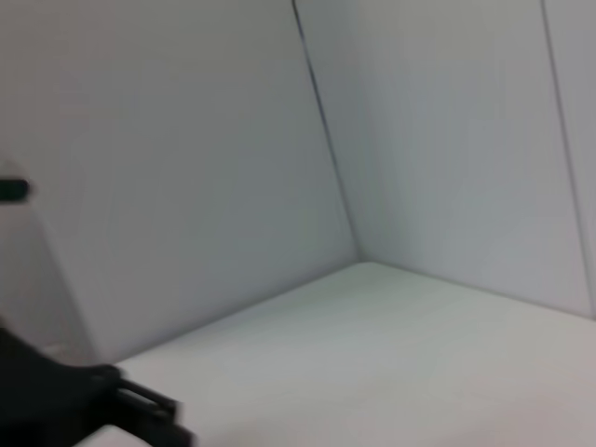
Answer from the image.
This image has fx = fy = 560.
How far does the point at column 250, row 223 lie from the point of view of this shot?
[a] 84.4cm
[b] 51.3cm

a

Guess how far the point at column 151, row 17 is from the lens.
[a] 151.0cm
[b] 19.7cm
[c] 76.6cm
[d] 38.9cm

c

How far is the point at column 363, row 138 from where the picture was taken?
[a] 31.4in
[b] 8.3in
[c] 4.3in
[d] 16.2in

a

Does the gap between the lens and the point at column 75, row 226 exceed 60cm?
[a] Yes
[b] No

a

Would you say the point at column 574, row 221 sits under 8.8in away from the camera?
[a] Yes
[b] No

b

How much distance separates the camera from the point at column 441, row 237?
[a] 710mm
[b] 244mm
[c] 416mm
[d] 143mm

a

